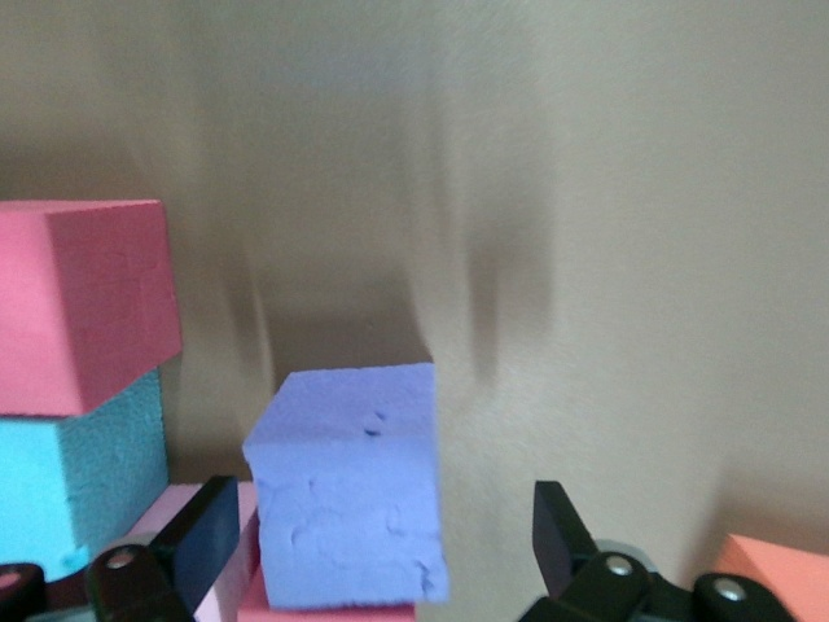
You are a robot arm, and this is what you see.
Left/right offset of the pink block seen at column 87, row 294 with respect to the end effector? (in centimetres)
Something like 8.8 cm left.

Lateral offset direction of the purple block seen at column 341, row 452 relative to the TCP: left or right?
Left, I think.

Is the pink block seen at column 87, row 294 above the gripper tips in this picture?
Yes.

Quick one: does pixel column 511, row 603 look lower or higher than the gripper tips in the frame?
In the frame, pixel column 511, row 603 appears lower than the gripper tips.

